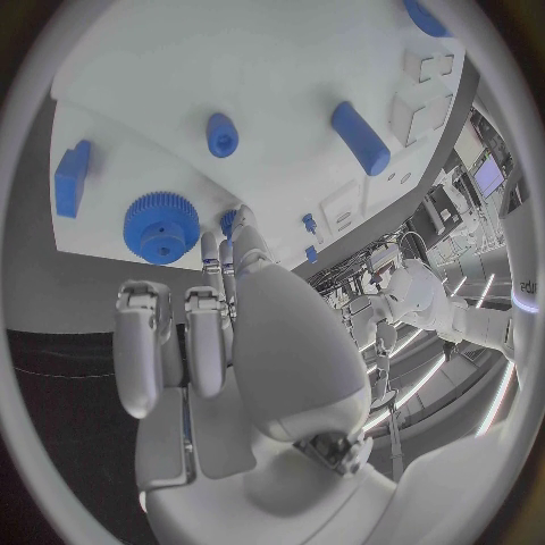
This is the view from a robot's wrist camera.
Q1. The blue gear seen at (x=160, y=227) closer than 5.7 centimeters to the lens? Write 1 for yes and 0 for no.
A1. 0

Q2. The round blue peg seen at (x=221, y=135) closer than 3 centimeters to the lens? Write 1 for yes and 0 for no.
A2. 0

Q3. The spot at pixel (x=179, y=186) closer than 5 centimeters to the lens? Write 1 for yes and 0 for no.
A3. 0

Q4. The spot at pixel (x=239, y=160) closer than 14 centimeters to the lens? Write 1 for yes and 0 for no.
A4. 1

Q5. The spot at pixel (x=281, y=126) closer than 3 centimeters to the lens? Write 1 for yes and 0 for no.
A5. 0

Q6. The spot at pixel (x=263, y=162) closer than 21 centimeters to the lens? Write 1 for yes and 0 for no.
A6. 1

